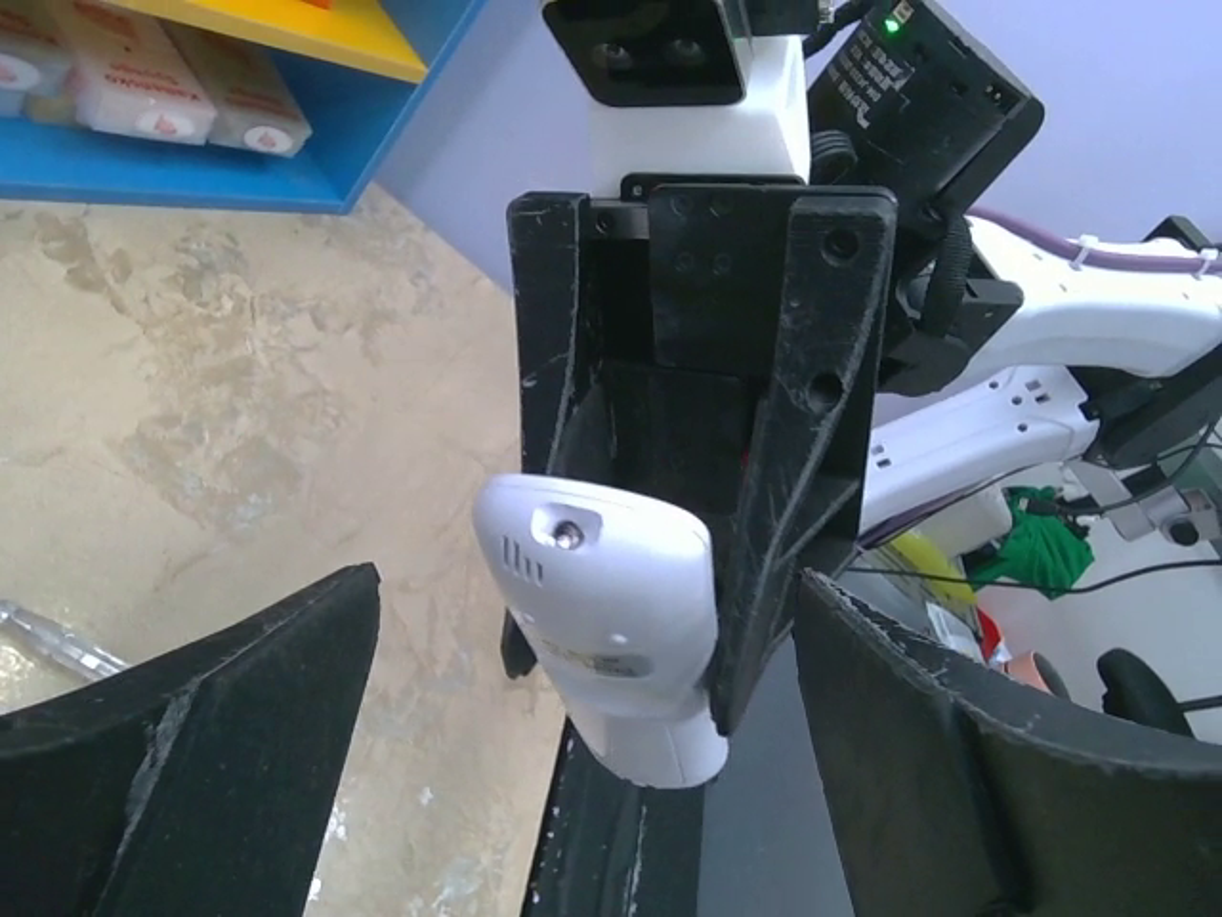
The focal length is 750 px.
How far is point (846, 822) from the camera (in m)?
0.11
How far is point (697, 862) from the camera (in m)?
0.47
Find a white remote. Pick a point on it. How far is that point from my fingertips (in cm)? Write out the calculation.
Where the fingertips would meet: pixel (582, 587), depth ≈ 14.8 cm
White remote: pixel (600, 568), depth ≈ 13.2 cm
Forward = object depth - fingertip depth = 13.2 - 14.8 = -1.6 cm
Right of the fingertips ≈ 0.4 cm
Down from the fingertips ≈ -0.6 cm
Total distance = sqrt(forward^2 + right^2 + down^2) = sqrt((-1.6)^2 + 0.4^2 + (-0.6)^2) = 1.8 cm
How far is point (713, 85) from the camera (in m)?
0.18
